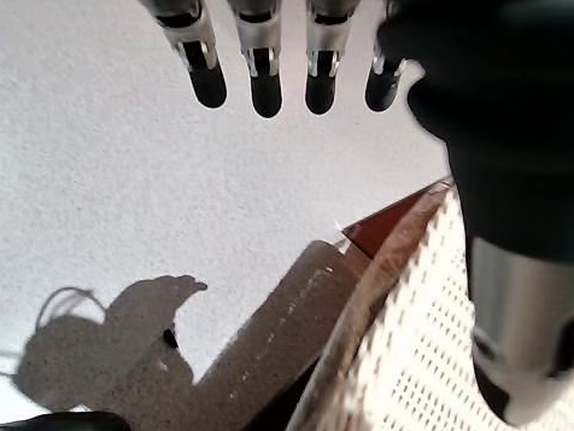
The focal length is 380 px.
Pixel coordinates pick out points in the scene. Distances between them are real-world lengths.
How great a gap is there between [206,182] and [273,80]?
41.6 centimetres

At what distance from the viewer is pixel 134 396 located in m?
0.450

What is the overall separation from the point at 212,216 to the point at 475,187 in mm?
514

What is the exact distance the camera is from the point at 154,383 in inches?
18.17

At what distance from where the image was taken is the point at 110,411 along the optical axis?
0.437 meters

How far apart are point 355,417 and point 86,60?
2.018 ft

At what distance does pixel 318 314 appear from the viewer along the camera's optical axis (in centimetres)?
57.2

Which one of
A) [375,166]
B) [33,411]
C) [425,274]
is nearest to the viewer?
[425,274]

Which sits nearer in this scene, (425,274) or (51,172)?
(425,274)

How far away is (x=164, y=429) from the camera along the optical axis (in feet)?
1.482

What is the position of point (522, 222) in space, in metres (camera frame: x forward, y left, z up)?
(0.063, -0.038, -0.001)

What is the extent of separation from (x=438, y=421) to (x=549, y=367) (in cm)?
18.8

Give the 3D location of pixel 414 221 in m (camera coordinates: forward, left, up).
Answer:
(0.216, -0.072, -0.003)

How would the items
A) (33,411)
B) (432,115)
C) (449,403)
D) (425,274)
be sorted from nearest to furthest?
(432,115) < (425,274) < (449,403) < (33,411)

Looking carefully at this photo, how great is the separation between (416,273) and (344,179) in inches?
20.06

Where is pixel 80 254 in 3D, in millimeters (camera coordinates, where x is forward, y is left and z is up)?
(473, 263, -49)

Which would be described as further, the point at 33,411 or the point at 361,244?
the point at 361,244

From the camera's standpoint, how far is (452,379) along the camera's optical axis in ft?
0.819

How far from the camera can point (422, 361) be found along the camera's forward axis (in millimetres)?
244

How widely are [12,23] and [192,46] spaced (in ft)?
1.944

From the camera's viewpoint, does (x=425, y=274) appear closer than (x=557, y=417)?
Yes

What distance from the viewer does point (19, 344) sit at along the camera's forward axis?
0.420m

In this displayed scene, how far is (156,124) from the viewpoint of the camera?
1.881 feet
